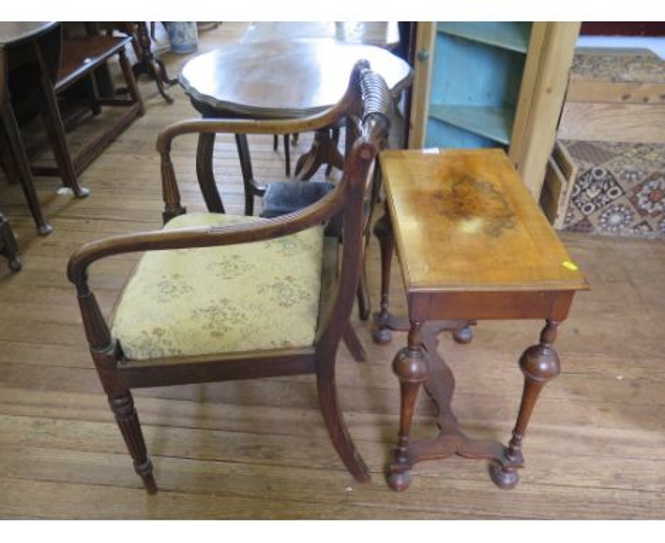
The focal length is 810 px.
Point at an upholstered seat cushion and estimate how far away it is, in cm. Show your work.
Position in the image: (222, 296)
Endpoints: (114, 317), (320, 276)
Size in the image = √((320 − 114)² + (317 − 276)²) = 210 px
Physical size ≈ 41.9 cm
Distance = focal length × physical size ÷ size in the image = 810 × 41.9 ÷ 210 = 161.6 cm
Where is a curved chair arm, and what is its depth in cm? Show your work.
Position in the image: (203, 235)
Endpoints: (67, 266), (340, 209)
Size in the image = √((340 − 67)² + (266 − 209)²) = 279 px
Physical size ≈ 49.4 cm
Distance = focal length × physical size ÷ size in the image = 810 × 49.4 ÷ 279 = 143.4 cm
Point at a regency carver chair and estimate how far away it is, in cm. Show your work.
Position in the image: (239, 283)
Endpoints: (115, 415), (388, 100)
Size in the image = √((388 − 115)² + (415 − 100)²) = 417 px
Physical size ≈ 82.0 cm
Distance = focal length × physical size ÷ size in the image = 810 × 82.0 ÷ 417 = 159.3 cm
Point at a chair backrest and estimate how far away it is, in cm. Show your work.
Position in the image: (357, 189)
Endpoints: (334, 340), (368, 64)
Size in the image = √((368 − 334)² + (340 − 64)²) = 278 px
Physical size ≈ 49.2 cm
Distance = focal length × physical size ÷ size in the image = 810 × 49.2 ÷ 278 = 143.4 cm
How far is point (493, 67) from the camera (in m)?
2.788
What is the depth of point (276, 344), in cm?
160.3
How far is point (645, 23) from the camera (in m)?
2.812
